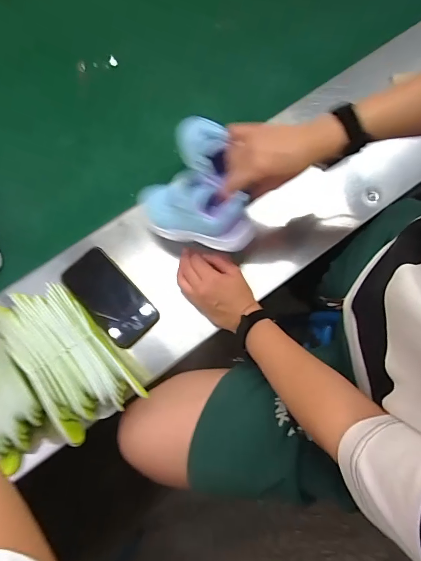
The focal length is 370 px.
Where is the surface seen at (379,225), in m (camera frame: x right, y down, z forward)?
(0.269, -0.088, 0.585)

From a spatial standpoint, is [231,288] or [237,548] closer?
[231,288]

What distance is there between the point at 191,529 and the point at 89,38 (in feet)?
4.51

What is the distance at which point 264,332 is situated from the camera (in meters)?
0.46

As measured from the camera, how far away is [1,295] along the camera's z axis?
536 millimetres

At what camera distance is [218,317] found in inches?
20.27

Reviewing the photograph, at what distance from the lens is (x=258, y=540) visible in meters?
1.13

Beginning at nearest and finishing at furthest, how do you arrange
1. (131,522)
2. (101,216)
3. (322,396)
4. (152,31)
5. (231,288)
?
(322,396) → (231,288) → (101,216) → (152,31) → (131,522)

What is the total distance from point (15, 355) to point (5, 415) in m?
0.08

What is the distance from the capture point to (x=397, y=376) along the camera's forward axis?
32.5cm

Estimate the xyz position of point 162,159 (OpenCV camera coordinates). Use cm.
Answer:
(-8.5, -21.5, 64.8)

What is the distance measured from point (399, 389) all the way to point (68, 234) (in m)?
0.53

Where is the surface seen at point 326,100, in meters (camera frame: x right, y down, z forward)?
(0.202, -0.314, 0.638)

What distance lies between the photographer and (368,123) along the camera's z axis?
41.0 centimetres

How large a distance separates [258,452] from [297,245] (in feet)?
1.08

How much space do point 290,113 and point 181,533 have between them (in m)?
1.19

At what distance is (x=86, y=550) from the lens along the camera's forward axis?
102.8 cm

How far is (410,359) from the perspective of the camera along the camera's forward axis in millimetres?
303

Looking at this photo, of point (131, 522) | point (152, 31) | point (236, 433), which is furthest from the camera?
point (131, 522)

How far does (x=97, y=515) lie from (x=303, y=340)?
81.9 cm

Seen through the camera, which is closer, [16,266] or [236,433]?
[236,433]

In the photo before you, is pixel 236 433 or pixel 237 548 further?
pixel 237 548

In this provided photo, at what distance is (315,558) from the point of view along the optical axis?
3.564 ft
